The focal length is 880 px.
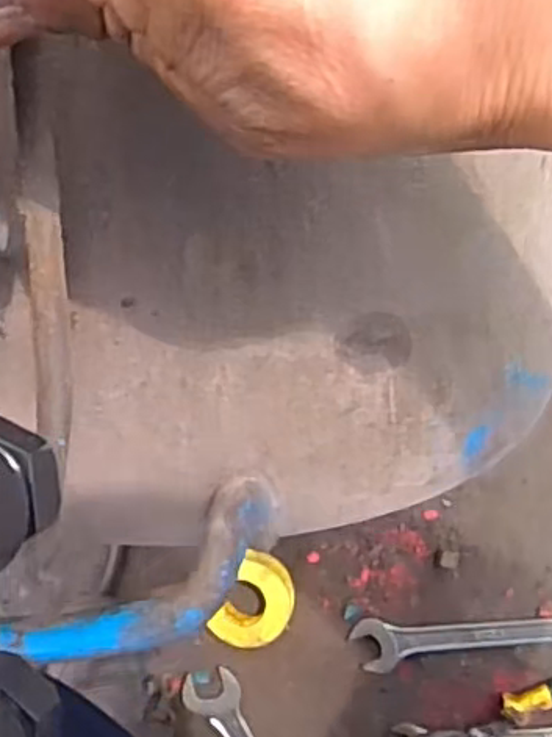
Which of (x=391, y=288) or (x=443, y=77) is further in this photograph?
(x=391, y=288)

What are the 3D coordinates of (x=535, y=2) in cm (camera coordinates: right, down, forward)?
(3.8, -5.3, 12.5)

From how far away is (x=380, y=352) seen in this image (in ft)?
0.813

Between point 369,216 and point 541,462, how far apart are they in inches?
16.60

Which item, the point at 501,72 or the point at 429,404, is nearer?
the point at 501,72

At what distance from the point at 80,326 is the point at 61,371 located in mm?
49

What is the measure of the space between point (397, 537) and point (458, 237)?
1.378 ft

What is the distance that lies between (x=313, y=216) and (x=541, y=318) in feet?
0.343

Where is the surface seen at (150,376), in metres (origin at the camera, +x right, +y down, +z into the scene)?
(-0.033, 0.002, 0.236)

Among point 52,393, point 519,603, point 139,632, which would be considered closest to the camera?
point 52,393

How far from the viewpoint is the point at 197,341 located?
23.5 cm

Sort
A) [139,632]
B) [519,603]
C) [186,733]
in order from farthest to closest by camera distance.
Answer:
[186,733]
[519,603]
[139,632]

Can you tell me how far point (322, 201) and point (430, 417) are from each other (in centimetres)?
7.3

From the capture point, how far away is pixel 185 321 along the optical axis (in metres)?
0.234

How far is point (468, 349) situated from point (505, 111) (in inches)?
5.25

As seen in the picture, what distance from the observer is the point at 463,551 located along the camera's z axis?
0.633 m

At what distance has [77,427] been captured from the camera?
0.241 metres

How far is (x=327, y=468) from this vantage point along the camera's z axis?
0.833ft

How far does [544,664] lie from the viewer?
0.621 meters

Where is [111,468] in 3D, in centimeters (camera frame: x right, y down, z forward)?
(-4.5, 2.7, 24.5)

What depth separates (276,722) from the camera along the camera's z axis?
2.228ft

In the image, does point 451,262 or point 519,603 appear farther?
point 519,603

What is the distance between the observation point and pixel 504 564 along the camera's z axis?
62.6 cm
